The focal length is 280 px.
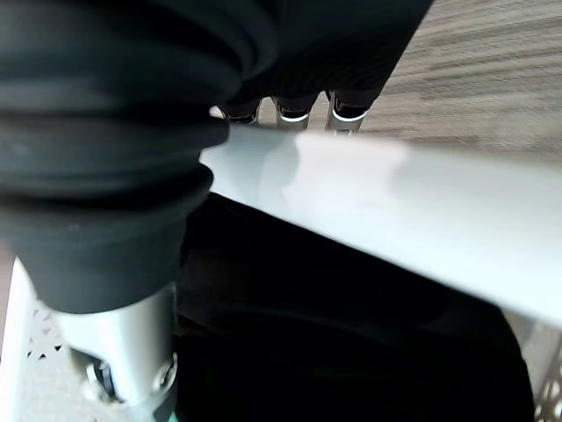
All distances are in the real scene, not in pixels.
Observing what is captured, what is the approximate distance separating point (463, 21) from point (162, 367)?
2.076 feet

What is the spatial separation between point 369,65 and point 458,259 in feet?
0.197

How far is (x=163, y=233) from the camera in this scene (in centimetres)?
6.5

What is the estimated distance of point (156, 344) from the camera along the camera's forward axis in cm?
8.4

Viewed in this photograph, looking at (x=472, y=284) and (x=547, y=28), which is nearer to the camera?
(x=472, y=284)

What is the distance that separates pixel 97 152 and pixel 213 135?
0.025 m

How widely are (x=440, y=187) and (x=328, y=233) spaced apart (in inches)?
1.43

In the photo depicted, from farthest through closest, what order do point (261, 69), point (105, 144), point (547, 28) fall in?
1. point (547, 28)
2. point (261, 69)
3. point (105, 144)

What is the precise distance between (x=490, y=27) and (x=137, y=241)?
61.7cm

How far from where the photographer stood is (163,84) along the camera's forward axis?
50mm

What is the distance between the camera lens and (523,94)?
0.410 m

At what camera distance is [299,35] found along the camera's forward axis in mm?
62

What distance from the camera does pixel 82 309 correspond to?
0.065 m

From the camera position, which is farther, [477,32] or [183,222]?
[477,32]

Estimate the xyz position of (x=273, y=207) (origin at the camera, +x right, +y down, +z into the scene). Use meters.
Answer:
(0.002, -0.006, 0.100)

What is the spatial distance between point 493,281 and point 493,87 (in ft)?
1.702

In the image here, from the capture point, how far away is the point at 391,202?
0.072 m

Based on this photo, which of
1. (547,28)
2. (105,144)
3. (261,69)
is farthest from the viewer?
(547,28)

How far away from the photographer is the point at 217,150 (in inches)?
4.19

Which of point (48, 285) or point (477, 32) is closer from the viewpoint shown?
point (48, 285)

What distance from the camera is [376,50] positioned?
0.075 m

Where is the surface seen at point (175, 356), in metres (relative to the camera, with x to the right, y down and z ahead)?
(-0.032, 0.046, 0.096)

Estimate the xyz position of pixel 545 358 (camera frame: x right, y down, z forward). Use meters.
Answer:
(0.393, 0.189, 0.385)
